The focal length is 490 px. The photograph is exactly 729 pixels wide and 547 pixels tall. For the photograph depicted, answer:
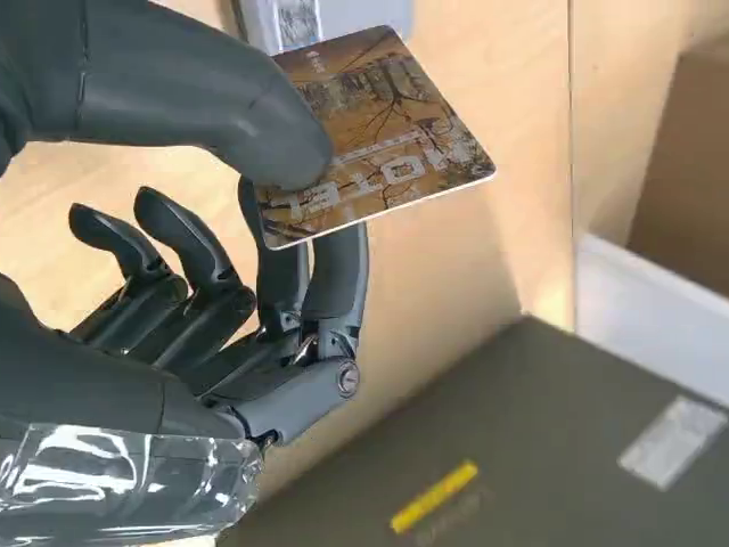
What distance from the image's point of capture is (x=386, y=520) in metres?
0.37

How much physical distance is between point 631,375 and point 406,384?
179 millimetres

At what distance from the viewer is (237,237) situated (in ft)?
0.93

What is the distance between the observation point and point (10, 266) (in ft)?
0.74

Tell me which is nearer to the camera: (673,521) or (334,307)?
(334,307)

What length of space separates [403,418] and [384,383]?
0.132 feet

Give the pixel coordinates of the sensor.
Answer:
(320,17)

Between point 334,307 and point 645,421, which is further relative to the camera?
point 645,421

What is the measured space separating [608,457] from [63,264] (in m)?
0.36

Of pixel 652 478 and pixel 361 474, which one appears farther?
pixel 361 474

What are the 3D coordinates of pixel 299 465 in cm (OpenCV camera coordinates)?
(-5.8, 17.0, 43.0)

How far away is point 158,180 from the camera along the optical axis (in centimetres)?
24.3

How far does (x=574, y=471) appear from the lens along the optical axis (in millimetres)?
342

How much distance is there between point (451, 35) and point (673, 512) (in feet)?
1.01

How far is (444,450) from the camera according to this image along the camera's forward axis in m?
0.40

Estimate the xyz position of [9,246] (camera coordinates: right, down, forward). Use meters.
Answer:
(-0.170, -0.013, 0.221)

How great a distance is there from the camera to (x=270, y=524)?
0.41m

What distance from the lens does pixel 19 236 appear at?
22.1cm
